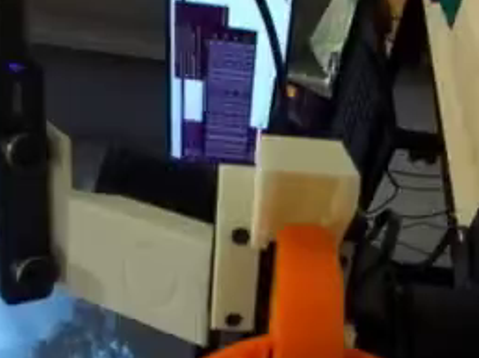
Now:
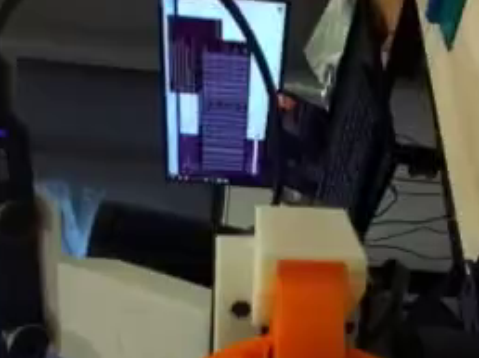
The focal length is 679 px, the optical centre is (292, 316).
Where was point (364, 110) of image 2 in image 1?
[366, 92]
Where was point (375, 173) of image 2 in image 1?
[375, 154]
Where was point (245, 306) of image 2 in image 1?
[245, 233]
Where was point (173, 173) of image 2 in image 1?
[176, 157]
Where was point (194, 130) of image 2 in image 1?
[197, 117]
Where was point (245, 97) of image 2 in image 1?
[250, 84]
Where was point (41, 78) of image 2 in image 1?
[46, 64]
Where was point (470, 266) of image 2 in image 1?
[463, 231]
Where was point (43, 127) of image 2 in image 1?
[47, 112]
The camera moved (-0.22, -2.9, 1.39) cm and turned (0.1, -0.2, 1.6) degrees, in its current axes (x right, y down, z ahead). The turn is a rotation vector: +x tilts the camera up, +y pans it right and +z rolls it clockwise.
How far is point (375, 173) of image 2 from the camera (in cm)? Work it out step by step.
In image 1: (375, 154)
Lens distortion: small
Without the rotation = (375, 154) rotated by (-0.1, 0.2, -1.6) degrees = (373, 153)
Parallax in y = 153 - 173 = -20 px
Pixels from centre = 153 - 316 = -163 px
Depth = (focal length * move down - pixels from centre * move ahead) / parallax = (679 * (-2.9) - (-163) * 1.39) / (-20) = (-1969.1 - (-226.57)) / (-20) = -1742.53 / (-20) = 87.1 cm
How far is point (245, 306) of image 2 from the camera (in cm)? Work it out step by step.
In image 1: (245, 233)
Lens distortion: small
Without the rotation = (245, 233) rotated by (-0.1, 0.2, -1.6) degrees = (245, 236)
Parallax in y = 236 - 306 = -70 px
Pixels from centre = 236 - 316 = -80 px
Depth = (focal length * move down - pixels from centre * move ahead) / parallax = (679 * (-2.9) - (-80) * 1.39) / (-70) = (-1969.1 - (-111.2)) / (-70) = -1857.9 / (-70) = 26.5 cm
